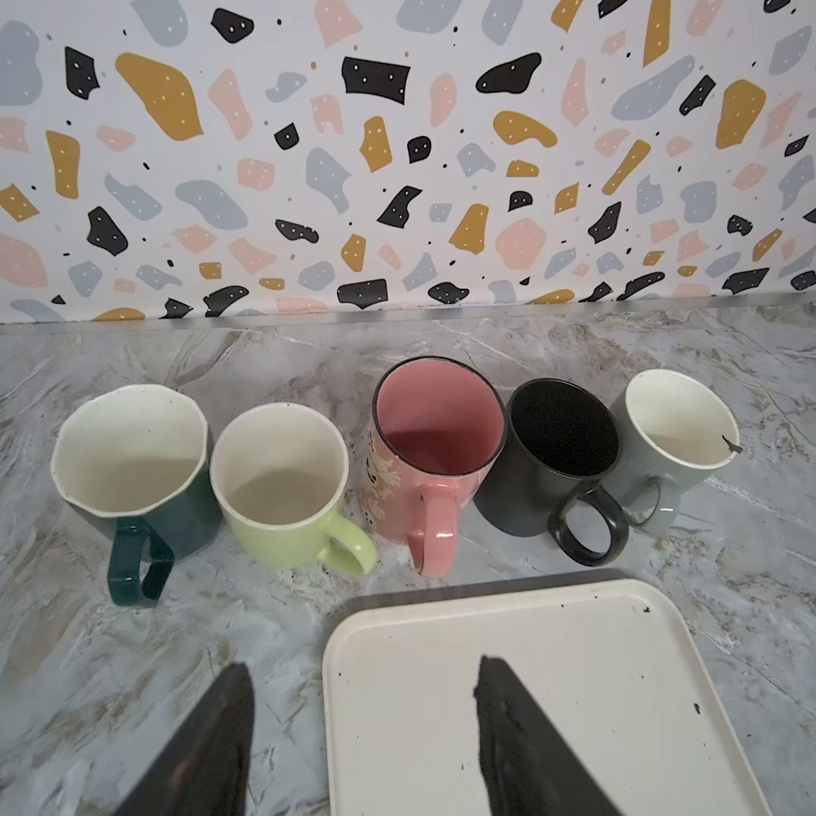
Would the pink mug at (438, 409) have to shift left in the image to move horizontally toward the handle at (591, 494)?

no

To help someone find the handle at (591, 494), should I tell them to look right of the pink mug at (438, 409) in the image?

yes

